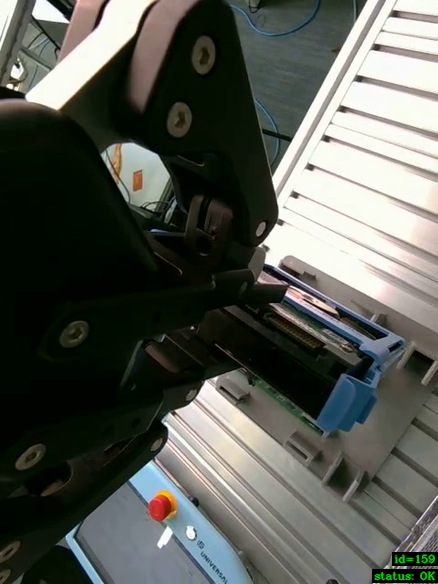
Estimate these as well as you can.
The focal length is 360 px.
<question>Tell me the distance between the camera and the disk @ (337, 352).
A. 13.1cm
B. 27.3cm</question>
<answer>A</answer>
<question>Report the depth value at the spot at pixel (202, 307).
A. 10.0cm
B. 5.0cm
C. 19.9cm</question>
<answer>A</answer>
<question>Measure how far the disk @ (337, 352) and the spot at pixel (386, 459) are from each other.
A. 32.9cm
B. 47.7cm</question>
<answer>A</answer>
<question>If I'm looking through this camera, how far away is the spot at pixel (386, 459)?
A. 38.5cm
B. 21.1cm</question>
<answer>A</answer>
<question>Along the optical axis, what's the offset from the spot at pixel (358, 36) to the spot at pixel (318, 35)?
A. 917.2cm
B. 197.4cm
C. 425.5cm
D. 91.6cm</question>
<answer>D</answer>
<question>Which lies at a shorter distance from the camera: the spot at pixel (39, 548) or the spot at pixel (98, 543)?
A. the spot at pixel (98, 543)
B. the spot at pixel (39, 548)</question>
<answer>B</answer>
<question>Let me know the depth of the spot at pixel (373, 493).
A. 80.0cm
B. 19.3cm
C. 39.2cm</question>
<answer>C</answer>
